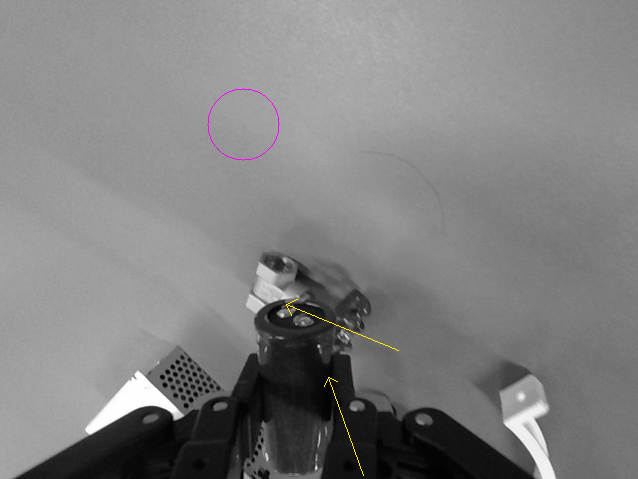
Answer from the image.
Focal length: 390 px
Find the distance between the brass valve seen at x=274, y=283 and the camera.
About 22.8 centimetres
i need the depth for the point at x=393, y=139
About 20.8 centimetres
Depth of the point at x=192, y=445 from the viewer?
About 9.3 centimetres
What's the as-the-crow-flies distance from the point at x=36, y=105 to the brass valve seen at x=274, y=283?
About 20.8 centimetres
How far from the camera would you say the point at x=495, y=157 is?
About 19.8 centimetres
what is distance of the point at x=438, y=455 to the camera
About 9.7 centimetres
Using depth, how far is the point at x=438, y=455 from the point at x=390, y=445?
About 1.5 centimetres
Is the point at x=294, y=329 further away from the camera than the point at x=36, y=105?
No
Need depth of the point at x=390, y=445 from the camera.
About 10.7 centimetres
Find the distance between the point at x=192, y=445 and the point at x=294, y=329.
About 4.9 centimetres
